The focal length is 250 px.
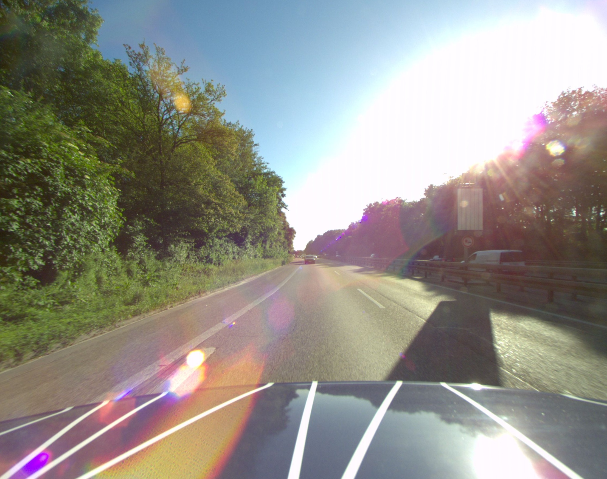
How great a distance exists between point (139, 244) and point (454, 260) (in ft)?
90.8

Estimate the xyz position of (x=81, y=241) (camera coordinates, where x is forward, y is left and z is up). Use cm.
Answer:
(902, 761, -11)

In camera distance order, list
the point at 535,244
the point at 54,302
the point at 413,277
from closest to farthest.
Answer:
the point at 54,302, the point at 413,277, the point at 535,244

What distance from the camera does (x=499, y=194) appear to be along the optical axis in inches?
969

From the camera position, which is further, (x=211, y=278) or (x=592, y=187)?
(x=592, y=187)

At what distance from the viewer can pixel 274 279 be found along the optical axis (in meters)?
18.0

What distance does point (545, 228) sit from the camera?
23.2 m

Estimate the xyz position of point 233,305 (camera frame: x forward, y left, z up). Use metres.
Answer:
(8.73, 2.41, -2.34)

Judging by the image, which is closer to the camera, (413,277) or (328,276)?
(413,277)

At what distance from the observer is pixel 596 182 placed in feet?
53.3

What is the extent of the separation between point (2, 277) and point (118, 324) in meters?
3.65

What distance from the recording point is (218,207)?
17030mm

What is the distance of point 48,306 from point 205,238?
14.6 m

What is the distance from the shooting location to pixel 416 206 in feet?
179

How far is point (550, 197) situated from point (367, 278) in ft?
68.7

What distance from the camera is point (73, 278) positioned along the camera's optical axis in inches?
345

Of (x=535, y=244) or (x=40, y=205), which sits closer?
(x=40, y=205)

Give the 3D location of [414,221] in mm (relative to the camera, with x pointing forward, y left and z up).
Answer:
(52364, -23910, 3608)

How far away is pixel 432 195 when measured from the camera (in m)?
50.0

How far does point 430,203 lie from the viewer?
4913 cm

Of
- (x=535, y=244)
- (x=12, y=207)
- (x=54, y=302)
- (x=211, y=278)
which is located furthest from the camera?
(x=535, y=244)

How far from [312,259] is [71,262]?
36.8 metres

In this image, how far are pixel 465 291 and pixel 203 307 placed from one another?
10.3 metres
